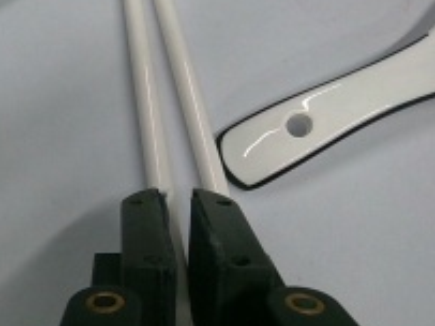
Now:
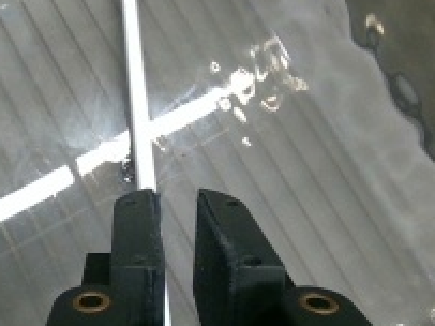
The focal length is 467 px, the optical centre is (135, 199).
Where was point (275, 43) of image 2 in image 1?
out of view
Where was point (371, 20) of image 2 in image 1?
out of view
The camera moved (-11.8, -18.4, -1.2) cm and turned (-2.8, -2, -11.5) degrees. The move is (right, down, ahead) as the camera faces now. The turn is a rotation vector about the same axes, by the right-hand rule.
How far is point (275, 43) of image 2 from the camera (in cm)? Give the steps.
In image 1: out of view, so can't triangulate
Depth ≈ 17.8 cm
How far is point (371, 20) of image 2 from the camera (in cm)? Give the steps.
In image 1: out of view, so can't triangulate
Depth ≈ 14.3 cm
